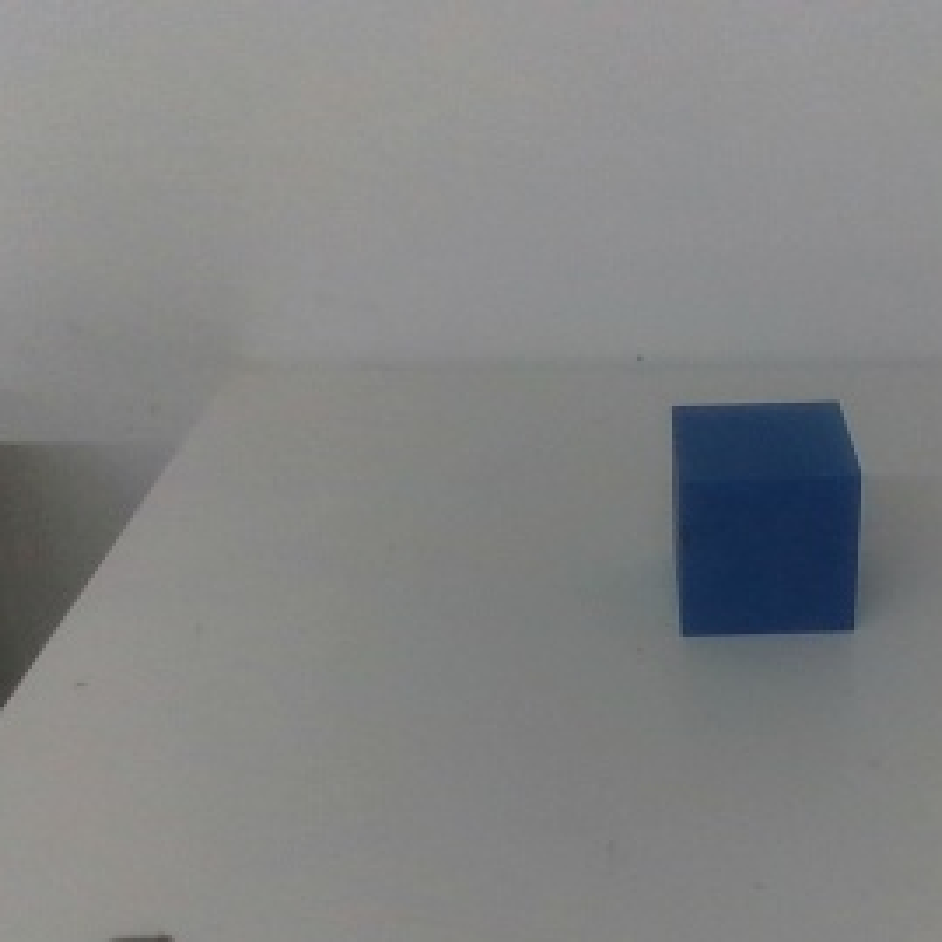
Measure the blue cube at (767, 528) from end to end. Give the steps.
True size: about 6.6 cm
Edges: (763, 403), (772, 631)
Size in pixels = sqrt((772 - 763)^2 + (631 - 403)^2) = 228 px
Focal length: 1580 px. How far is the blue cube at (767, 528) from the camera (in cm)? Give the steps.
Depth = focal length * true size / size in pixels = 1580 * 6.6 / 228 = 45.7 cm
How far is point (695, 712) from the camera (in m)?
0.43
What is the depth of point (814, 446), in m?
0.44
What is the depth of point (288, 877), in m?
0.37
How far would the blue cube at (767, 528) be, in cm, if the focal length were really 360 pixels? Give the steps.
Depth = focal length * true size / size in pixels = 360 * 6.6 / 228 = 10.4 cm
